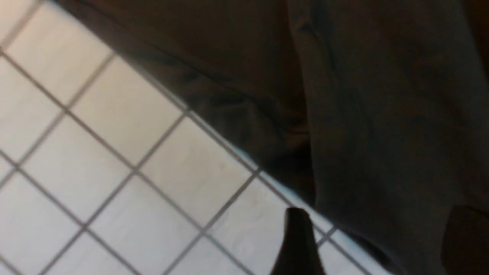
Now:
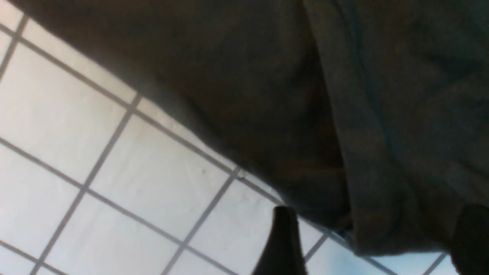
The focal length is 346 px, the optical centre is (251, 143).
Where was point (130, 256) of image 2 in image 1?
out of view
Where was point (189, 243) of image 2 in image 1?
out of view
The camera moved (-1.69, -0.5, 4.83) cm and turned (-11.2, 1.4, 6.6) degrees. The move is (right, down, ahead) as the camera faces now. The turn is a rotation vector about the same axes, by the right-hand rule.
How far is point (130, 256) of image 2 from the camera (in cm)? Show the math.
In image 1: out of view, so can't triangulate
Estimated depth ≈ 15.8 cm
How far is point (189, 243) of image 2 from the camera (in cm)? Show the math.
In image 1: out of view, so can't triangulate
Estimated depth ≈ 15.6 cm
